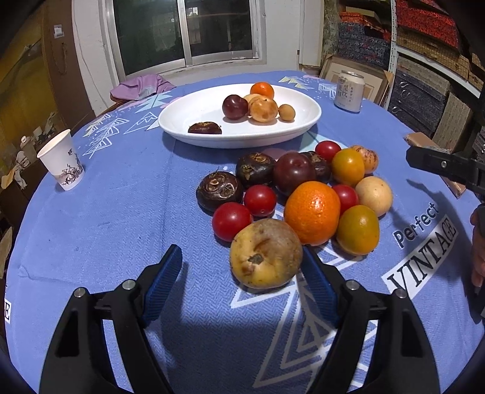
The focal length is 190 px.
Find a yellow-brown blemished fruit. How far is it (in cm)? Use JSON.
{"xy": [267, 253], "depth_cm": 9.9}
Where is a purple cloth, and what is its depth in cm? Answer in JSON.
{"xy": [142, 86], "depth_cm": 82.2}
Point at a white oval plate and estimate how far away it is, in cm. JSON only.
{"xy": [182, 121], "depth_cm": 28.3}
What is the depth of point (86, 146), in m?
0.314
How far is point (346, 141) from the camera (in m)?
0.240
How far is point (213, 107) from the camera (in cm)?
32.6
